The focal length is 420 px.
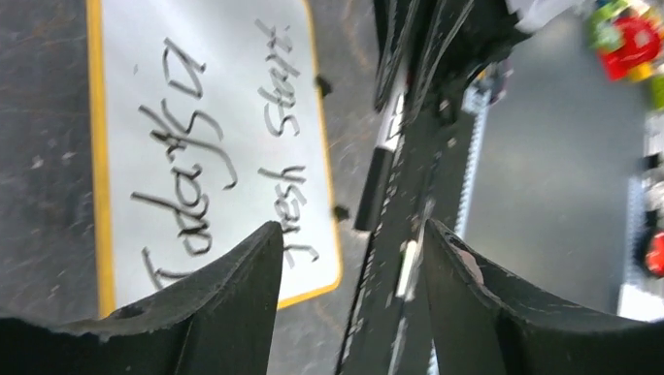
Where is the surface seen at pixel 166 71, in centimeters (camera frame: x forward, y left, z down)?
(29.7, 11.5, -8.1)

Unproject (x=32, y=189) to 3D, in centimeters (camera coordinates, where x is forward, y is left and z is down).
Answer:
(40.5, 27.8, 0.2)

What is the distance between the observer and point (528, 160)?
25.35 inches

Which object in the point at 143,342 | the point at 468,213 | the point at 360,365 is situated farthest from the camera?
the point at 468,213

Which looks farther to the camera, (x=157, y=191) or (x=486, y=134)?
(x=486, y=134)

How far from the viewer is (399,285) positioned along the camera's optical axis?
1.717 feet

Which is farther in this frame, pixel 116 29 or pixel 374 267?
pixel 374 267

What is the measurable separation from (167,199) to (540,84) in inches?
25.17

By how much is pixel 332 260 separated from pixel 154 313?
387 mm

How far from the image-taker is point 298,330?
0.47 m

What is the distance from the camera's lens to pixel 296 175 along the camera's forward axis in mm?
425

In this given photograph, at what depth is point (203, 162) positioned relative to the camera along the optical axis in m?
0.31

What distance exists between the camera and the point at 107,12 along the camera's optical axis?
26.3cm

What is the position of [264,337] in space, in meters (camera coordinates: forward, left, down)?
(0.124, 0.019, 0.044)

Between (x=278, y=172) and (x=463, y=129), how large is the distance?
326 mm

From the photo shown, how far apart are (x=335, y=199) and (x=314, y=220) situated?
78 mm

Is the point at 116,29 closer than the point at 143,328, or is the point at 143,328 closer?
the point at 143,328

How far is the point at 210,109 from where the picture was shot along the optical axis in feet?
1.08

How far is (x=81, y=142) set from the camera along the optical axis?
16.76 inches

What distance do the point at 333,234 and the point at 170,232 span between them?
0.22 metres

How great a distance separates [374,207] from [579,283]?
1.932 feet

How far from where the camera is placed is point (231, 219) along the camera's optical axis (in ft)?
1.08

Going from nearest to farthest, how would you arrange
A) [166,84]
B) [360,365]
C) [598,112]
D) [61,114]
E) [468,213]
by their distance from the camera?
[166,84] < [61,114] < [360,365] < [468,213] < [598,112]
